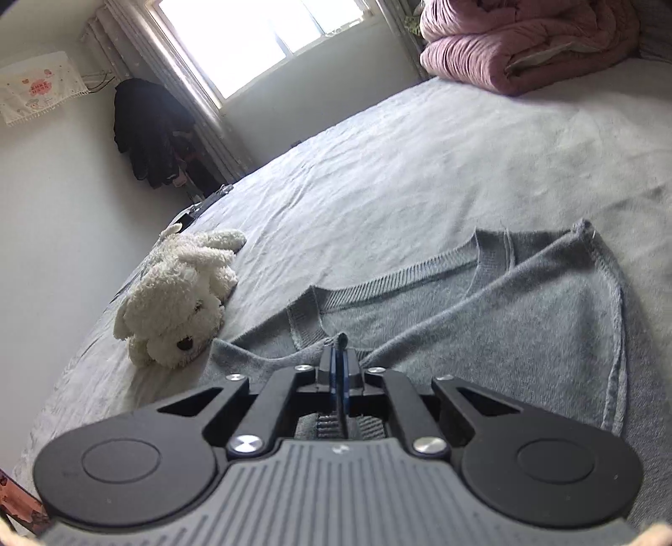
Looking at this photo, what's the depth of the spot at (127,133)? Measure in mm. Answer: 1665 mm
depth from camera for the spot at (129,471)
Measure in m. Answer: 0.042 m
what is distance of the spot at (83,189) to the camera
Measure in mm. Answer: 1398 mm
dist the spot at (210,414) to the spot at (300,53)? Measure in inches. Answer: 90.7 in
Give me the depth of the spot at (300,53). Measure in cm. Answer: 172.9 cm
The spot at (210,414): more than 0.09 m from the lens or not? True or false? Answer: false
